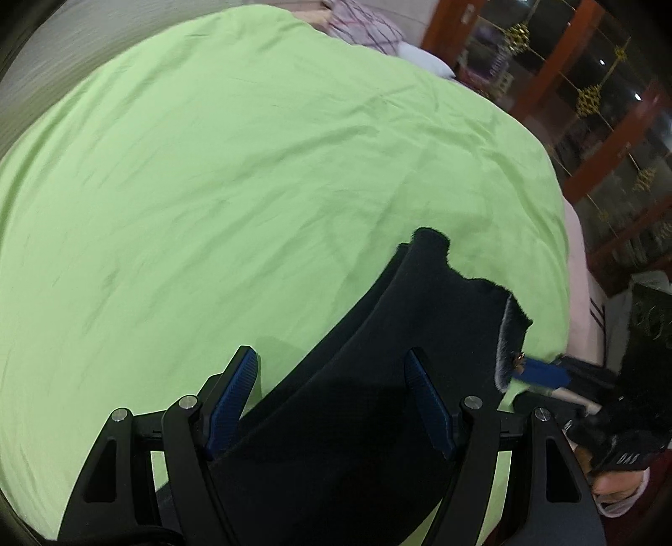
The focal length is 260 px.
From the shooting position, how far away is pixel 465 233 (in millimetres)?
166

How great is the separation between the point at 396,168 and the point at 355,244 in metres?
0.080

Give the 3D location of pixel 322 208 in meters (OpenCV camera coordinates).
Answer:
(-0.006, -0.043, 0.152)

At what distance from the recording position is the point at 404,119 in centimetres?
21.0

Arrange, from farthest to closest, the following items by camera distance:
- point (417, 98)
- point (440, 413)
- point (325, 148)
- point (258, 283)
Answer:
1. point (417, 98)
2. point (325, 148)
3. point (258, 283)
4. point (440, 413)

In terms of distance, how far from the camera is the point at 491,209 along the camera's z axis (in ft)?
0.600

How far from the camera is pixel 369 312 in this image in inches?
5.07

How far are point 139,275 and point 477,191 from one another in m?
0.255

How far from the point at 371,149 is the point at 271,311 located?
14.4 cm

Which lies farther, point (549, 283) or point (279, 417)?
point (549, 283)

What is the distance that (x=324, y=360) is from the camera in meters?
0.117

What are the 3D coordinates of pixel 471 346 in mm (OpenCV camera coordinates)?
(79, 37, 128)

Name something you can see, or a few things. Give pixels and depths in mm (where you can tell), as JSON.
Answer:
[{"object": "plaid pillow", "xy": [360, 30]}, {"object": "green bed cover", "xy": [251, 177], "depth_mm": 154}]

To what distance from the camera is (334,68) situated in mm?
242

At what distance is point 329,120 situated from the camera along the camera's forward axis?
0.620ft

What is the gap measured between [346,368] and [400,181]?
13.4cm

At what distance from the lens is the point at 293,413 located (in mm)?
102

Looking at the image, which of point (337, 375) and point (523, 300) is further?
point (523, 300)
